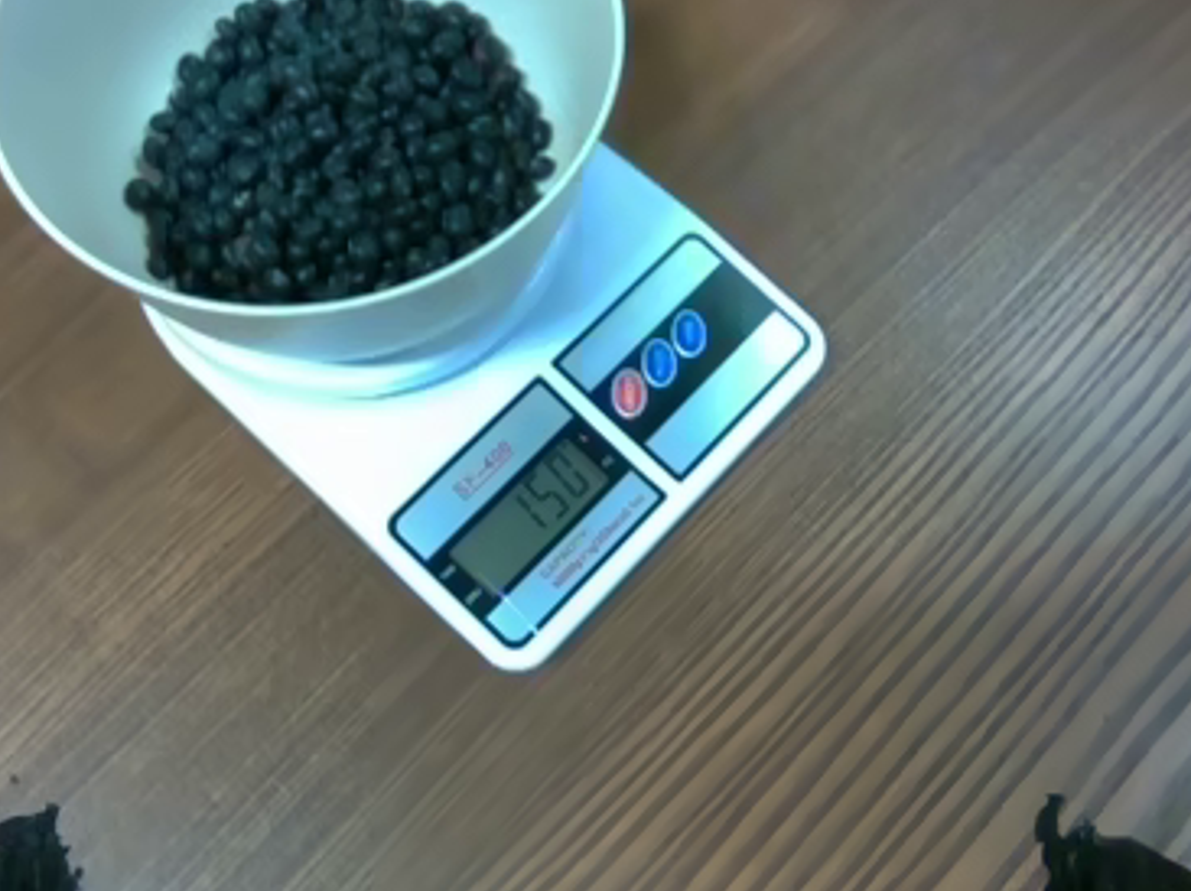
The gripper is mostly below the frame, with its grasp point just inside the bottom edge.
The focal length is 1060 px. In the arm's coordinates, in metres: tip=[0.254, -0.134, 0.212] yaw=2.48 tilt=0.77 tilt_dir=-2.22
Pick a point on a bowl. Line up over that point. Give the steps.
Bowl: at (66, 86)
Spot straight below the gripper: (592, 863)
Error right in the image: about -0.149 m
Error up in the image: about 0.208 m
Image right, in the arm's axes = (cos(yaw), sin(yaw)) = (cos(2.48), sin(2.48)) = (-0.789, 0.614)
Image up, in the arm's axes = (-sin(yaw), cos(yaw)) = (-0.614, -0.789)
Move = error right * image right + error up * image up = -0.149 * (-0.789, 0.614) + 0.208 * (-0.614, -0.789) = (-0.010, -0.256) m
Goal = tip + move = (0.254, -0.134) + (-0.010, -0.256) = (0.244, -0.390) m
Length of the move = sqrt((-0.010)^2 + (-0.256)^2) = 0.256 m
Lined up already (within 0.02 m)? 0.256 >= 0.02, so no
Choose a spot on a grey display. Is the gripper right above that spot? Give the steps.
Grey display: at (525, 502)
Spot straight below the gripper: (592, 863)
Error right in the image: about -0.020 m
Error up in the image: about 0.104 m
Image right, in the arm's axes = (cos(yaw), sin(yaw)) = (cos(2.48), sin(2.48)) = (-0.789, 0.614)
Image up, in the arm's axes = (-sin(yaw), cos(yaw)) = (-0.614, -0.789)
Move = error right * image right + error up * image up = -0.020 * (-0.789, 0.614) + 0.104 * (-0.614, -0.789) = (-0.048, -0.094) m
Goal = tip + move = (0.254, -0.134) + (-0.048, -0.094) = (0.206, -0.228) m
Length of the move = sqrt((-0.048)^2 + (-0.094)^2) = 0.106 m
Lined up (within 0.02 m)? 0.106 >= 0.02, so no
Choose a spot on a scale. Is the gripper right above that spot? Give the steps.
Scale: at (359, 447)
Spot straight below the gripper: (592, 863)
Error right in the image: about -0.071 m
Error up in the image: about 0.120 m
Image right, in the arm's axes = (cos(yaw), sin(yaw)) = (cos(2.48), sin(2.48)) = (-0.789, 0.614)
Image up, in the arm's axes = (-sin(yaw), cos(yaw)) = (-0.614, -0.789)
Move = error right * image right + error up * image up = -0.071 * (-0.789, 0.614) + 0.120 * (-0.614, -0.789) = (-0.018, -0.138) m
Goal = tip + move = (0.254, -0.134) + (-0.018, -0.138) = (0.236, -0.272) m
Length of the move = sqrt((-0.018)^2 + (-0.138)^2) = 0.139 m
Lined up (within 0.02 m)? 0.139 >= 0.02, so no
